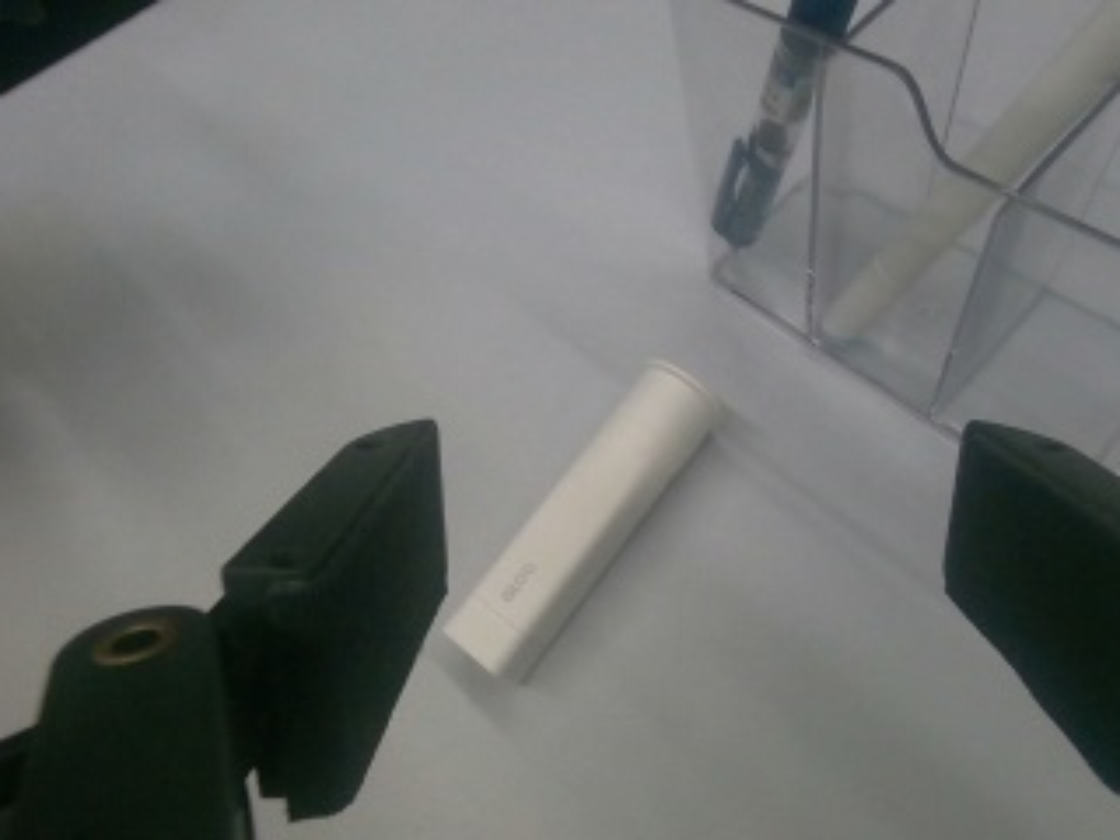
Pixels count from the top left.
The longest visible dimension of the tube at <579, 519> is 9 cm.
Side to side, the width of the tube at <579, 519> is about 2 cm.
The distance from the camera to the tube at <579, 519> is 19 cm.
